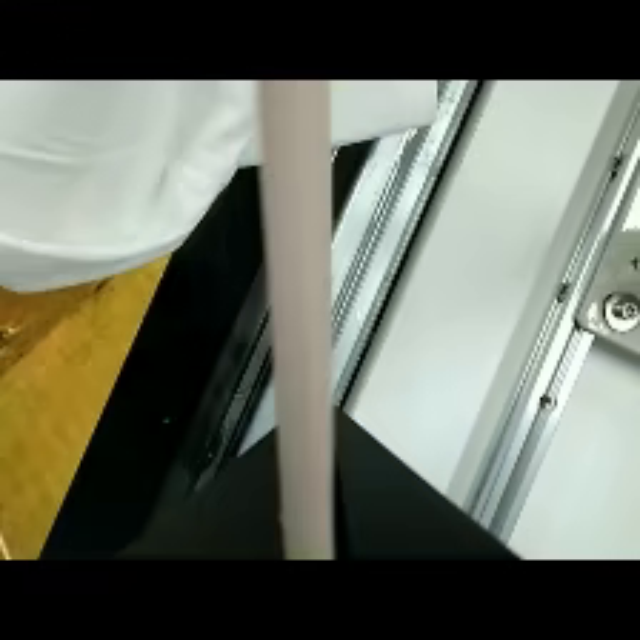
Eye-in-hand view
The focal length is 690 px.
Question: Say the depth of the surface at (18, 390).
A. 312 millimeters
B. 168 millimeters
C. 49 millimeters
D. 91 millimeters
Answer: A. 312 millimeters

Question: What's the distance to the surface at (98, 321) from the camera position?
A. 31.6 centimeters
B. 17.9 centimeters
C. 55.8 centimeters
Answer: A. 31.6 centimeters

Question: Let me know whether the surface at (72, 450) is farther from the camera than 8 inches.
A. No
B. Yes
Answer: B. Yes

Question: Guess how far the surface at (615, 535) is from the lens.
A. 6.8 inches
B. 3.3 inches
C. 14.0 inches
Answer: C. 14.0 inches

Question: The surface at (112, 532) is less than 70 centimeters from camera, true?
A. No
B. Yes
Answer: B. Yes

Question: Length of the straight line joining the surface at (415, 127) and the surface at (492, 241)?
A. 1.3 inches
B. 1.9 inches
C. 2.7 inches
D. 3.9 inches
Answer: C. 2.7 inches

